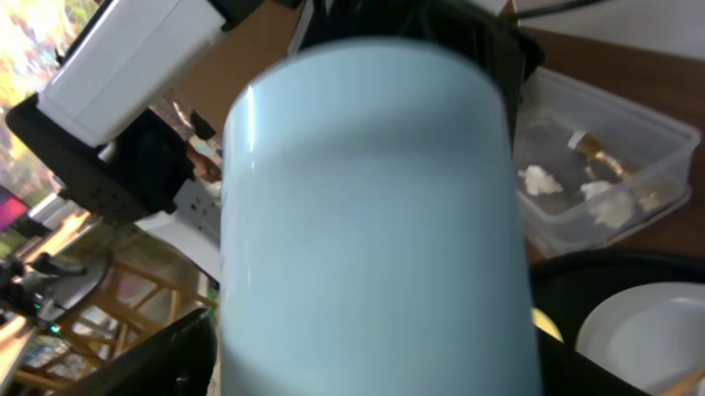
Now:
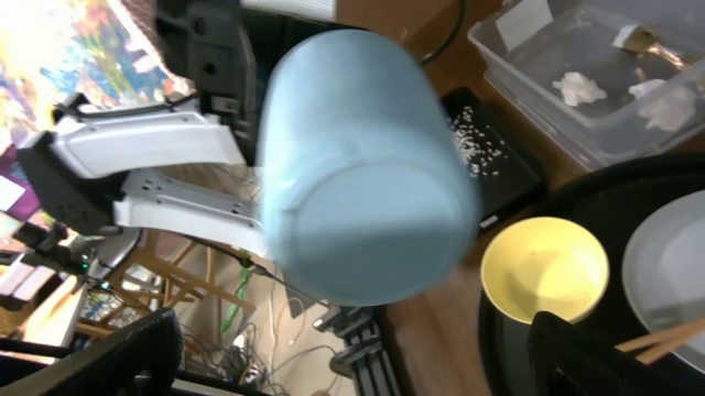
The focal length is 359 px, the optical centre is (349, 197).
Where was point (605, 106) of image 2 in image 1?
[561, 198]
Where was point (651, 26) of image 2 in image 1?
[597, 133]
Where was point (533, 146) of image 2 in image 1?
hidden
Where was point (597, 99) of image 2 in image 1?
[554, 192]
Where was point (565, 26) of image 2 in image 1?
[530, 123]
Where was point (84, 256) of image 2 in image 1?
[38, 296]
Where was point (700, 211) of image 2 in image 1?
[639, 303]
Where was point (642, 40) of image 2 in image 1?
[590, 146]
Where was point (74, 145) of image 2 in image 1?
moved
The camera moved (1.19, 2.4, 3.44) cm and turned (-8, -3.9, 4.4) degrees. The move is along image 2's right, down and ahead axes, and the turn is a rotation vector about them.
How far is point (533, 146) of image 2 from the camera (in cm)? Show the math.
In image 1: hidden, so can't triangulate
Depth ≈ 50.9 cm
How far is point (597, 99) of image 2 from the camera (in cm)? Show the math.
In image 1: (554, 192)
Lens distortion: small
Corrected for the turn = (554, 192) rotated by (8, 3.9, -4.4) degrees = (588, 122)
Parallax in y = 122 − 99 = 23 px
Pixels from centre = 122 − 197 = -75 px
Depth = (focal length × move down − pixels from centre × move ahead) ÷ parallax = (359 × 2.4 − (-75) × 3.44) ÷ 23 = (861.6 − (-258)) ÷ 23 = 1119.6 ÷ 23 = 48.7 cm
